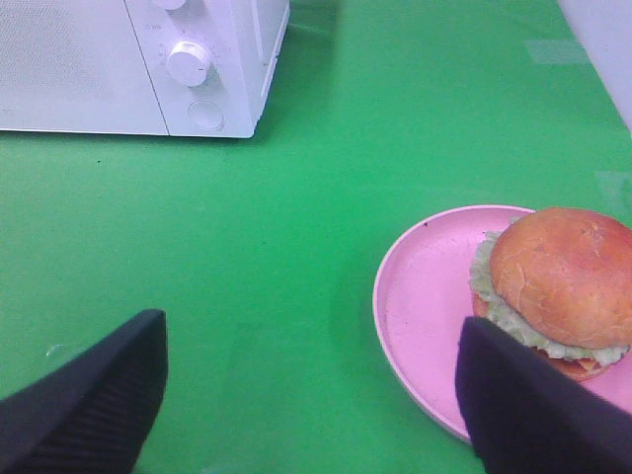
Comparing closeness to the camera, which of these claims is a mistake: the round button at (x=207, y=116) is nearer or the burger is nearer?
the round button is nearer
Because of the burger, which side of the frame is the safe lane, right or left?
left
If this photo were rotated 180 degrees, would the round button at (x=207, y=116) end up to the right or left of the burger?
right
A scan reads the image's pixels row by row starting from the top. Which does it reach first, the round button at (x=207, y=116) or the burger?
the round button
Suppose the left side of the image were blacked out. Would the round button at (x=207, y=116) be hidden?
yes
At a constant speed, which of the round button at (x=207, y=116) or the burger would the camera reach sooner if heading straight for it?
the burger
